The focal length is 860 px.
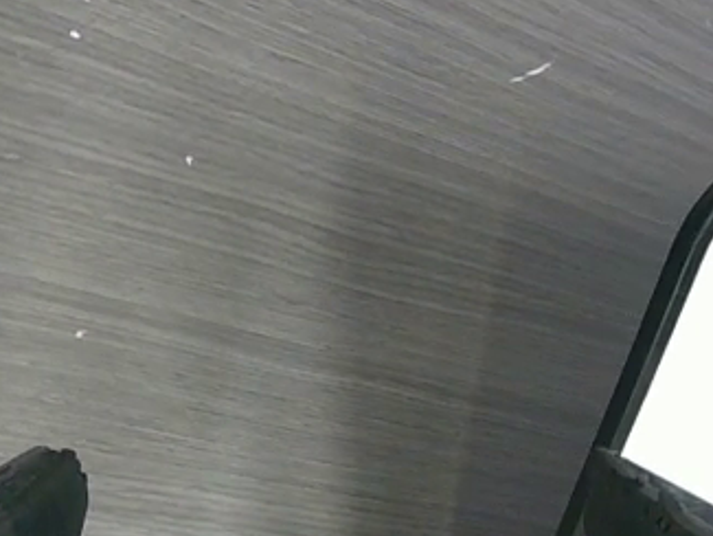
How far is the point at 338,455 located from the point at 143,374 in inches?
3.16

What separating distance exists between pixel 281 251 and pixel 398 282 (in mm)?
50

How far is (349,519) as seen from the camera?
1.057ft

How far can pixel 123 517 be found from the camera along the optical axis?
0.287 meters

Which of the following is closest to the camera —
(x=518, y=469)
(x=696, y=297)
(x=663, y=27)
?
(x=696, y=297)

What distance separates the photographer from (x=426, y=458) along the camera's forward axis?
13.34 inches

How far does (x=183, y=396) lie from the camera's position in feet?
0.989

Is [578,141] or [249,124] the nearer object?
[249,124]

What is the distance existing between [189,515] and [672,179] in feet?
0.882

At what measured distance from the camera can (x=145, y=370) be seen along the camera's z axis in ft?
0.975

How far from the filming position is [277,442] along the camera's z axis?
0.314 metres

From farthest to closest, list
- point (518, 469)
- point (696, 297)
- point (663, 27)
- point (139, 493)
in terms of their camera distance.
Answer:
1. point (663, 27)
2. point (518, 469)
3. point (139, 493)
4. point (696, 297)

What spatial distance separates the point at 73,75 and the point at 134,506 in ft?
0.486

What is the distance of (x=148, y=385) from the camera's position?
0.297 m

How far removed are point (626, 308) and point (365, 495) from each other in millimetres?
151

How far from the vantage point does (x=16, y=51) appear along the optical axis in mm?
293

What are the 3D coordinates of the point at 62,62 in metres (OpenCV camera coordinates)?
(-0.099, -0.068, 0.299)

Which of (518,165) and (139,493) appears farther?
(518,165)

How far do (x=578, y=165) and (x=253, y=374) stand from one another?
6.90 inches

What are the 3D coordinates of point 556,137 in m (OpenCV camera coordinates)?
(0.087, -0.056, 0.384)

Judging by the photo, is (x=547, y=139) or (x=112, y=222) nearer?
(x=112, y=222)

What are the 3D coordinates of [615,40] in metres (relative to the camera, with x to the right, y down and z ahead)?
(0.117, -0.102, 0.404)

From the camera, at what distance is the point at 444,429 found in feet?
1.128
